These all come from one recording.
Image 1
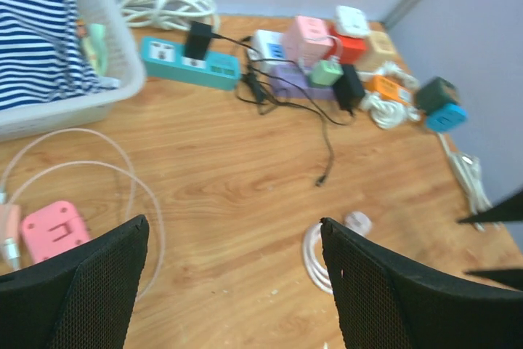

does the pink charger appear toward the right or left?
Left
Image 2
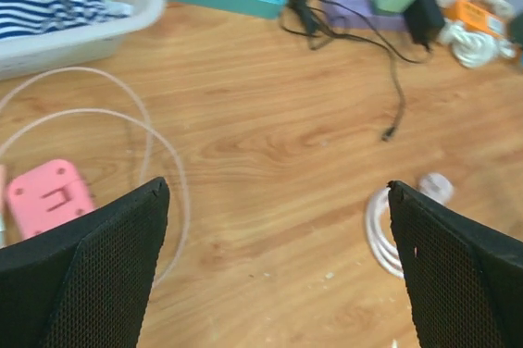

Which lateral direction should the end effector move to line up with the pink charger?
Left
